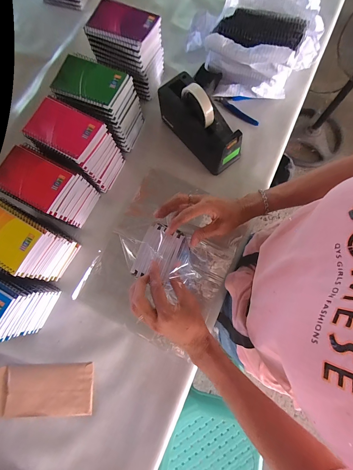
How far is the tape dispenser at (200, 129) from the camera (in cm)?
49.6
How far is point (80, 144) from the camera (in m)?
0.442
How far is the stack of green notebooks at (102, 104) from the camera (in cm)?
51.8
